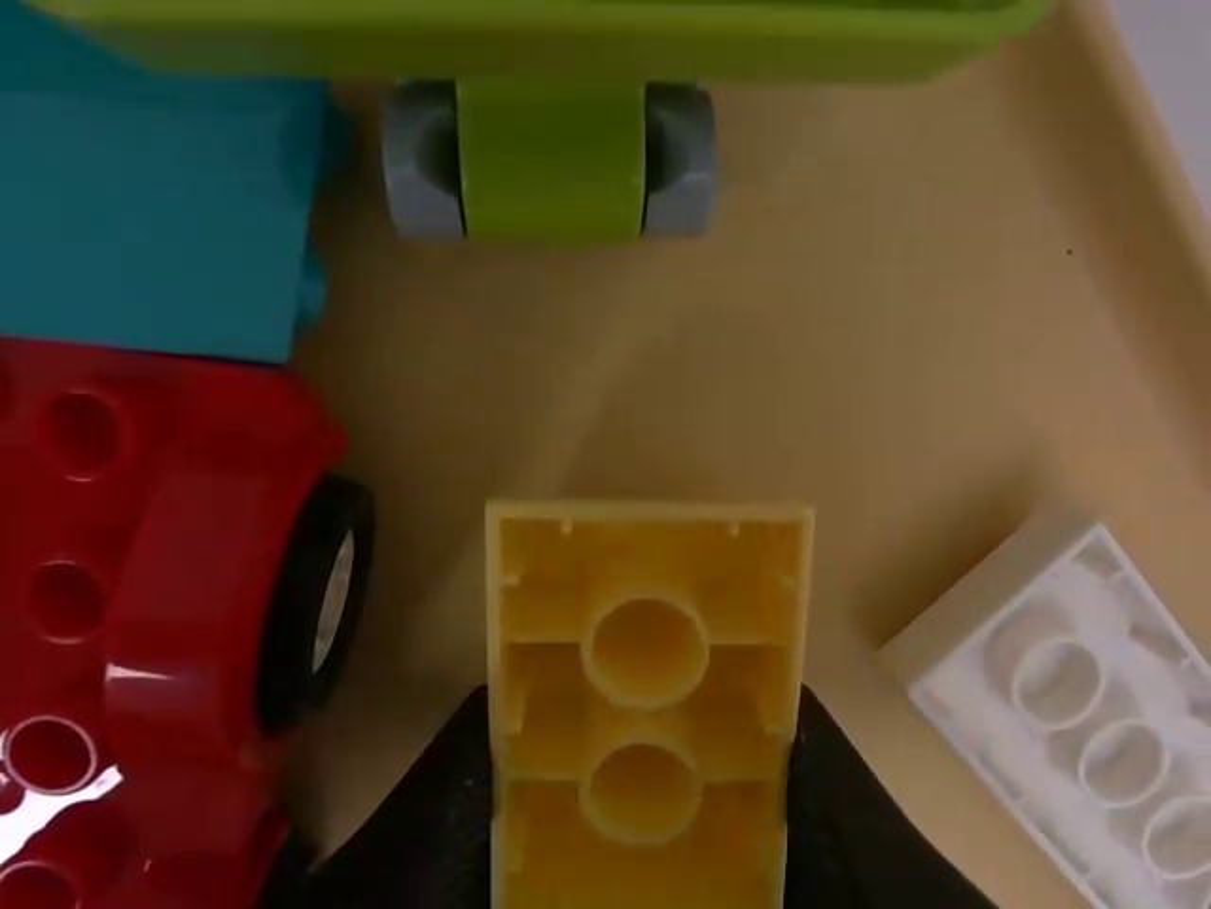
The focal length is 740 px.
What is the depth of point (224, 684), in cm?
6.4
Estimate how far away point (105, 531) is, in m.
0.069
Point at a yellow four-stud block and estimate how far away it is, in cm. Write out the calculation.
Location: (649, 623)
Edge pixels: (492, 705), (797, 705)
Size in the image = 797 - 492 = 305 px
Real size: about 3.1 cm
Depth = focal length * real size / size in the image = 740 * 3.1 / 305 = 7.5 cm
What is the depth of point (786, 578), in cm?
7.7
